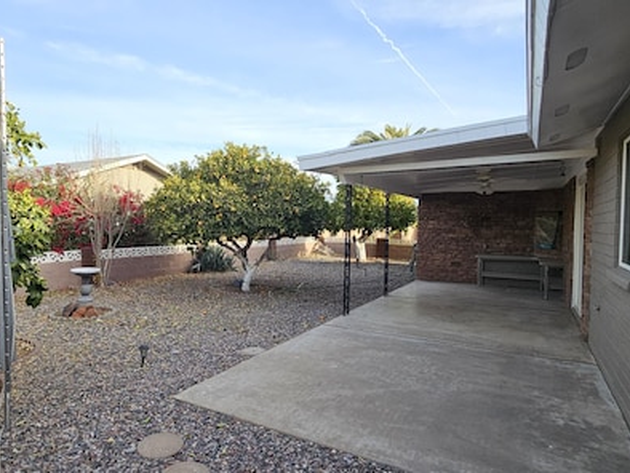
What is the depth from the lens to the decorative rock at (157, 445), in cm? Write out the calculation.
Edge pixels: (136, 449), (184, 441)
Actual size parallel to the image plane: about 32.6 cm
Apparent size = sqrt((184 - 136)^2 + (449 - 441)^2) = 49 px
Focal length: about 460 px
Depth = focal length * actual size / apparent size = 460 * 32.6 / 49 = 306.0 cm
